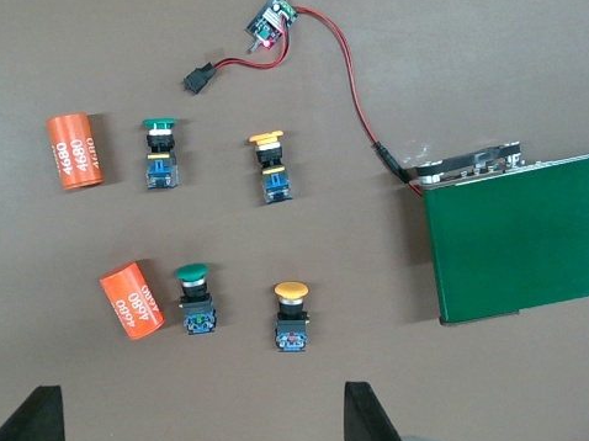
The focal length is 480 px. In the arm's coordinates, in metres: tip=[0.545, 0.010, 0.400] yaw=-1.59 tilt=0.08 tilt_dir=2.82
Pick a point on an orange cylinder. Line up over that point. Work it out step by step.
Orange cylinder: pixel (73, 144)
Going straight down, the gripper lands at: (235, 211)
Gap right in the image ≈ -0.175 m
Gap up in the image ≈ 0.084 m
Image right, in the arm's axes = (cos(yaw), sin(yaw)) = (cos(-1.59), sin(-1.59)) = (-0.019, -1.000)
Image up, in the arm's axes = (-sin(yaw), cos(yaw)) = (1.000, -0.019)
Move = gap right × image right + gap up × image up = -0.175 × (-0.019, -1.000) + 0.084 × (1.000, -0.019) = (0.087, 0.173) m
Goal = tip + move = (0.545, 0.010) + (0.087, 0.173) = (0.632, 0.183) m
Length of the move = √(0.087² + 0.173²) = 0.194 m
Lined up before the move (within 0.02 m)? 0.194 ≥ 0.02, so no
